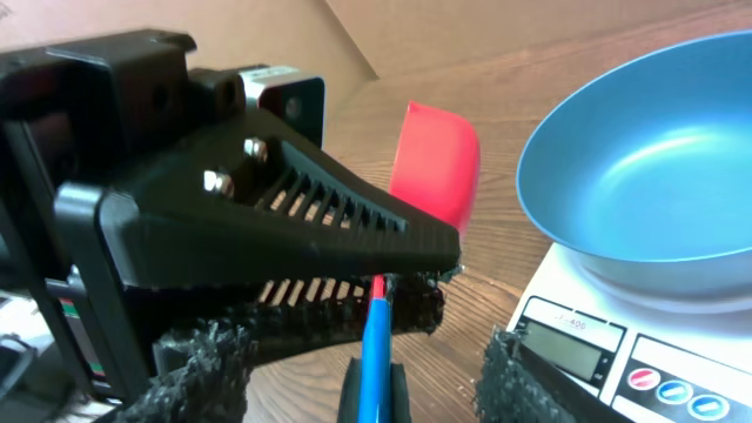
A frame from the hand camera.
<question>To slide the display to the horizontal centre of the photo, which way should it move, right or left?</question>
<answer>left</answer>
<question>Splitting the image down the middle, would the left piece hold less or more of the display than the right piece?</question>
<answer>less</answer>
